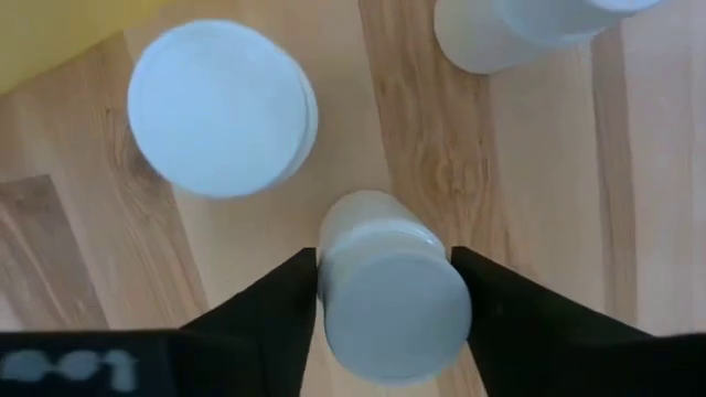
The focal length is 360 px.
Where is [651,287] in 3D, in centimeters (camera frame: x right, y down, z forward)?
(14.6, 4.2, 17.5)

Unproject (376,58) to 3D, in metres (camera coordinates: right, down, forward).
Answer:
(0.008, -0.056, 0.140)

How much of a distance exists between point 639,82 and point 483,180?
8.0cm

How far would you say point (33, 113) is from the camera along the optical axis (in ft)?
0.435

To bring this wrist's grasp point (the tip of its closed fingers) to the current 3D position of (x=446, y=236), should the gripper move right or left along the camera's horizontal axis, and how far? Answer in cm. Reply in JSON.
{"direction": "right", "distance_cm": 2.9}

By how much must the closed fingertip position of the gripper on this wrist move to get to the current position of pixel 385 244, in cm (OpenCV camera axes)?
(-0.3, -0.9, -2.4)

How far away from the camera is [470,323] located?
3.37 inches

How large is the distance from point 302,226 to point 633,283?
0.536 feet

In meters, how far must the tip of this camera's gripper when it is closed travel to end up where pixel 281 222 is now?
0.058

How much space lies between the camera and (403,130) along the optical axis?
0.146 m

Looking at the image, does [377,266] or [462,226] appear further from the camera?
[462,226]

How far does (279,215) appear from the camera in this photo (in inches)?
5.84

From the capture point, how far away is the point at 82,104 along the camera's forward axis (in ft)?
0.438

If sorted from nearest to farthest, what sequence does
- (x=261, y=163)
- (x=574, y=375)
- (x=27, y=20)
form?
(x=574, y=375)
(x=261, y=163)
(x=27, y=20)

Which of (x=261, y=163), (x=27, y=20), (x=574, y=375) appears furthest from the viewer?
(x=27, y=20)

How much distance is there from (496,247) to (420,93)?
7.7 centimetres

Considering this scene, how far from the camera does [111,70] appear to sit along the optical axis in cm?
13.2

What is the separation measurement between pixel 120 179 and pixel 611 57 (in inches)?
8.20

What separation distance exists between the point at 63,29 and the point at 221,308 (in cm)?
12.9

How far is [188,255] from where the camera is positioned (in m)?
0.149

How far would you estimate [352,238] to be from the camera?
0.092 meters

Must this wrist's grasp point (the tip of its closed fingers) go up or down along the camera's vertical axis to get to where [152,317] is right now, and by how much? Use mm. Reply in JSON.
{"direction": "down", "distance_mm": 30}

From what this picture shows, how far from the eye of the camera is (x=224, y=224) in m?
0.147

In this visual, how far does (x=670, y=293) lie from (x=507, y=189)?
0.106 metres

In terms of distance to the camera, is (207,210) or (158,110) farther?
(207,210)

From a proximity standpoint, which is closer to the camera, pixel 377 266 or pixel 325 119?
pixel 377 266

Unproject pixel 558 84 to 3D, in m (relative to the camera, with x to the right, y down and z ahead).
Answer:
(0.086, -0.050, 0.149)
